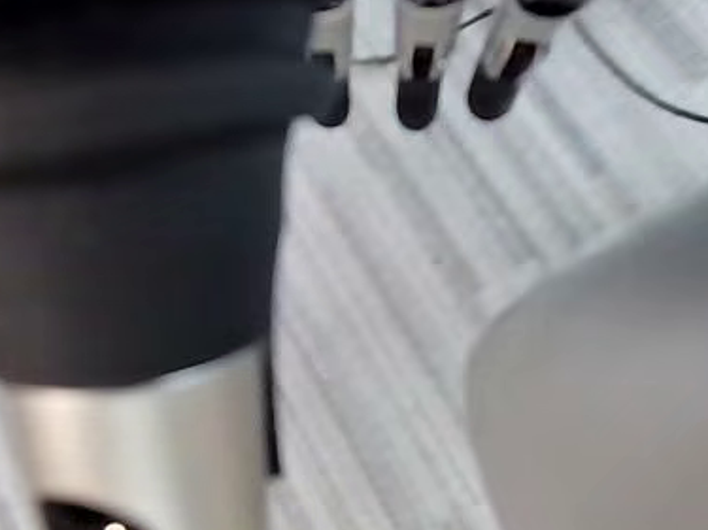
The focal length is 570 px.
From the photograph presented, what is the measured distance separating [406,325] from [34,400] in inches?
22.68

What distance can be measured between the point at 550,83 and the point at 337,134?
0.767 ft

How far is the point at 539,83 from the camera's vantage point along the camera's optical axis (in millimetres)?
590

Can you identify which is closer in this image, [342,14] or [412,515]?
[342,14]

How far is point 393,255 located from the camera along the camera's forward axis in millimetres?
630

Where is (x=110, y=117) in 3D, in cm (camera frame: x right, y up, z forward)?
(-1.8, 1.1, 4.2)

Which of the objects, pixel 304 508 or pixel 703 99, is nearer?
pixel 703 99

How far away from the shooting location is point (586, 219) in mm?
569

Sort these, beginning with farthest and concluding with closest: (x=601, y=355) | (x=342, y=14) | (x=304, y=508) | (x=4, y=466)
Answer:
(x=4, y=466) → (x=304, y=508) → (x=601, y=355) → (x=342, y=14)

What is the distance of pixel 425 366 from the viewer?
0.613m

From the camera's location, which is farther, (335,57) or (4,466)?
(4,466)

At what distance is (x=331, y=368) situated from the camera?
648 mm

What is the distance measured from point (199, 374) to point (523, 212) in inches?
22.41

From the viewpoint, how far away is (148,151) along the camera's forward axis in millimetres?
44

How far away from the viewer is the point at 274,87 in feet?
0.162

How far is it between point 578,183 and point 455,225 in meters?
0.126

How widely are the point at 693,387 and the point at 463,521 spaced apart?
0.422 metres

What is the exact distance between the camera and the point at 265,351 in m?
0.062

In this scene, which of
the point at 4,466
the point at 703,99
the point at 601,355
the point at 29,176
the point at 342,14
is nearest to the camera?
the point at 29,176

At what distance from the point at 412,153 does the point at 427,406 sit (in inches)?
10.81

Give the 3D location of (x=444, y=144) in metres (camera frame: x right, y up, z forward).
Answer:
(0.097, 0.132, 0.620)

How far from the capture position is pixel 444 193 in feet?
2.023

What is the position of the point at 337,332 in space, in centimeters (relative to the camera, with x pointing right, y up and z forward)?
(-2.0, -7.7, 64.7)
